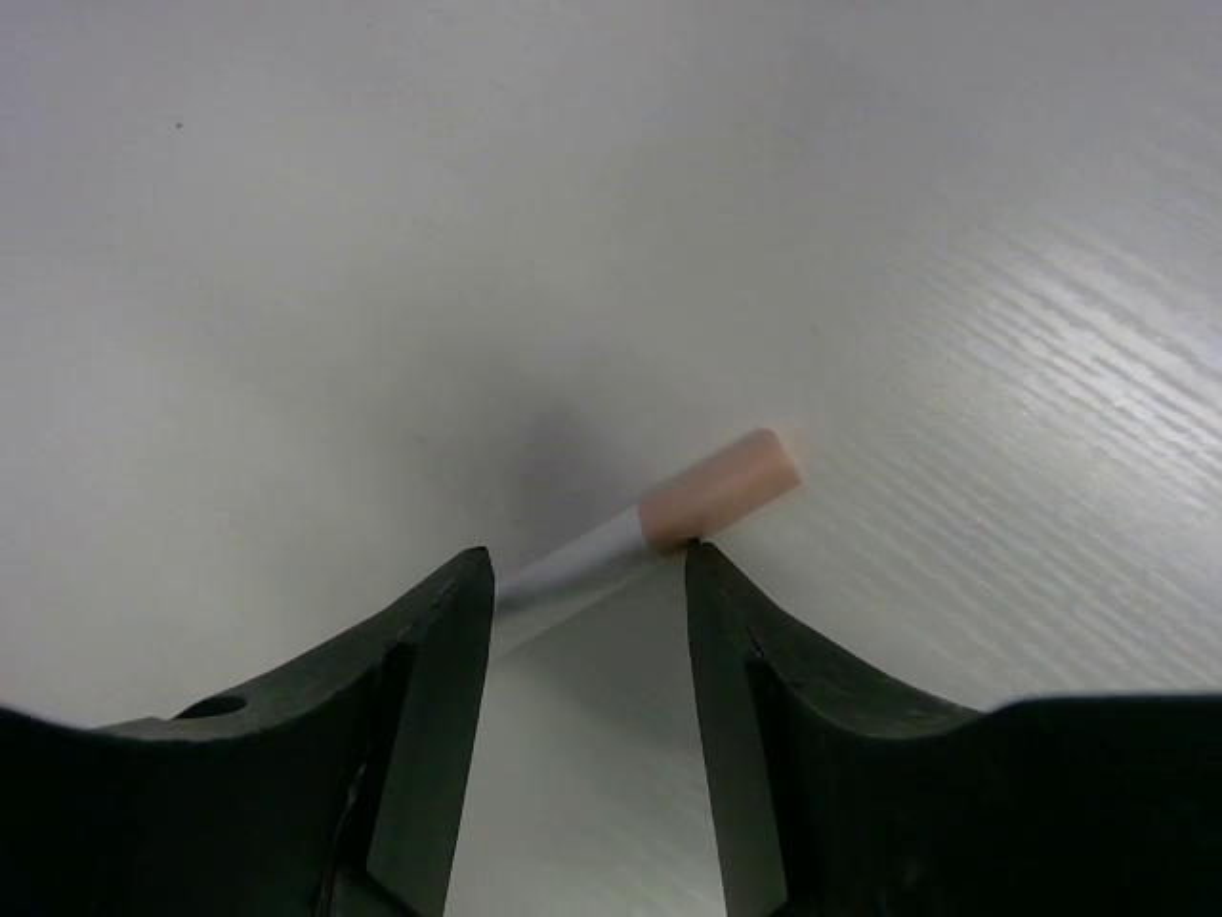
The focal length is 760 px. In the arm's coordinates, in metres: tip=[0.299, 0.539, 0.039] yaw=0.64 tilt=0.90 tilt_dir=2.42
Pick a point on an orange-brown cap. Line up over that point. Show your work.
Orange-brown cap: pixel (739, 478)
Going straight down, the gripper lands at: (596, 558)
Error right in the picture ≈ 0.030 m
Error up in the picture ≈ 0.017 m
Picture right, in the arm's axes = (cos(yaw), sin(yaw)) = (cos(0.64), sin(0.64)) = (0.802, 0.597)
Picture up, in the arm's axes = (-sin(yaw), cos(yaw)) = (-0.597, 0.802)
Move = error right * picture right + error up * picture up = 0.030 * (0.802, 0.597) + 0.017 * (-0.597, 0.802) = (0.014, 0.032) m
Target = tip + move = (0.299, 0.539) + (0.014, 0.032) = (0.313, 0.571) m
Length of the move = sqrt(0.014^2 + 0.032^2) = 0.035 m
Already lined up (within 0.02 m)? 0.035 >= 0.02, so no
